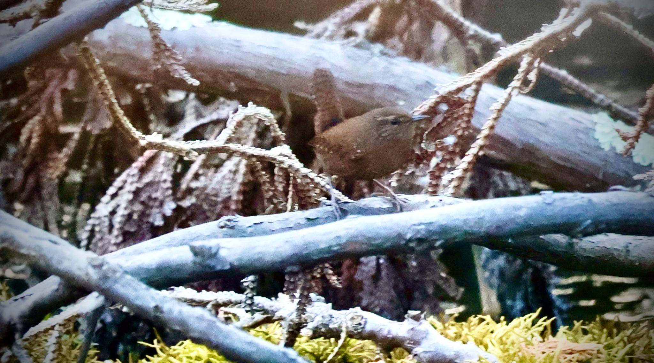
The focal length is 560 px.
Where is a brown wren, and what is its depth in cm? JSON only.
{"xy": [367, 144], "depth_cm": 36.0}
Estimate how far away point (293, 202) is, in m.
0.383
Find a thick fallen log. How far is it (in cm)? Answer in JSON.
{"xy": [372, 86], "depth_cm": 37.8}
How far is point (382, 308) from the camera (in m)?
0.408
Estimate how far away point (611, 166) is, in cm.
36.7
